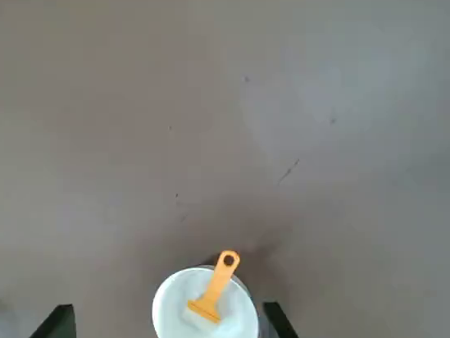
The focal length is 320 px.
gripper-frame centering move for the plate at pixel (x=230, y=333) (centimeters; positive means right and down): (5.6, 13.1)
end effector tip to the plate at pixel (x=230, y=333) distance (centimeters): 24.2
